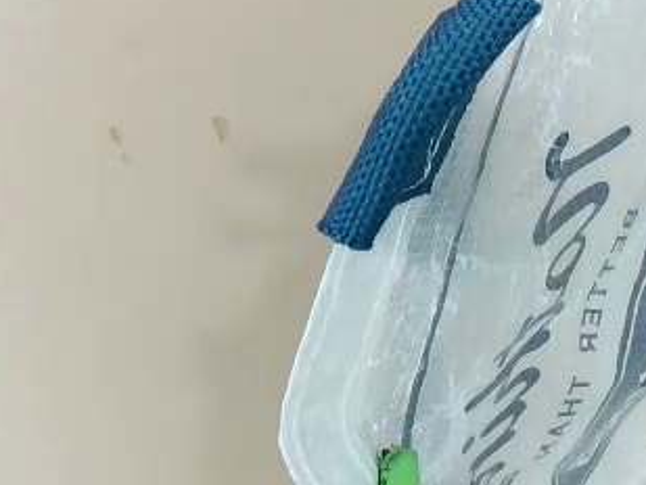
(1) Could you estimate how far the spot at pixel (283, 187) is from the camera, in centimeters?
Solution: 37.2 cm.
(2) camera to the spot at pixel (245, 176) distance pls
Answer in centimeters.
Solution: 37.4 cm from the camera.
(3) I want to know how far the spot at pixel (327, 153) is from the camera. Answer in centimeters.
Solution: The camera is 36.8 cm from the spot at pixel (327, 153).
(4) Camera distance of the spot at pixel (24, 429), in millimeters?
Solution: 398 mm or so.
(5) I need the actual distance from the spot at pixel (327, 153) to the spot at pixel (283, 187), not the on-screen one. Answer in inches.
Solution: About 1.1 in.
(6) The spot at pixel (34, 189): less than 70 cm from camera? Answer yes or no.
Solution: Yes.
